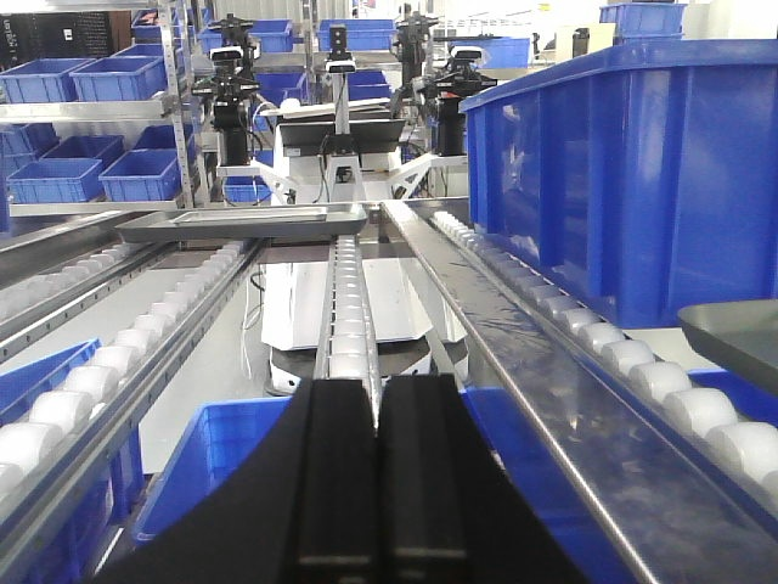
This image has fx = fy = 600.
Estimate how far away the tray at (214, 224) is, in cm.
80.1
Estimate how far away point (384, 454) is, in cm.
9.0
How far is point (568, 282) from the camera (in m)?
0.47
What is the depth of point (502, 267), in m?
0.59
